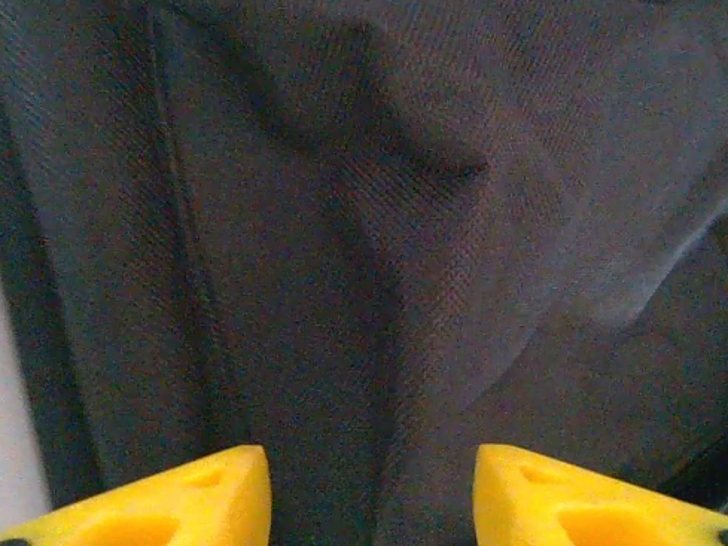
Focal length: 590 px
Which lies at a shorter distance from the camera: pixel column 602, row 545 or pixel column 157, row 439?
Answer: pixel column 602, row 545
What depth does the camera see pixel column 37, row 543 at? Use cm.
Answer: 6.4 centimetres
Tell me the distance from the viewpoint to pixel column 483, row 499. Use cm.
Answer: 9.0 centimetres
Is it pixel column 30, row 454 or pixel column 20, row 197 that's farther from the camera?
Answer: pixel column 30, row 454
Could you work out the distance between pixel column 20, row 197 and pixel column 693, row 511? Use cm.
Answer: 12.8 centimetres
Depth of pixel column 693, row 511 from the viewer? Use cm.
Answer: 6.9 centimetres
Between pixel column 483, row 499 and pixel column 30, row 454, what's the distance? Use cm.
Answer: 11.9 centimetres
